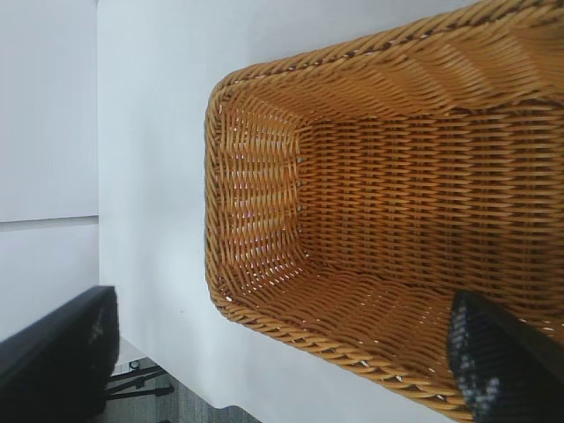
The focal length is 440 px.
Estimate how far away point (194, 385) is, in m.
0.570
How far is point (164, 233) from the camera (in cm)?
61.4
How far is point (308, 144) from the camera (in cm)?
37.5
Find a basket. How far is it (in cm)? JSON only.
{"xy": [384, 166], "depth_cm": 32.4}
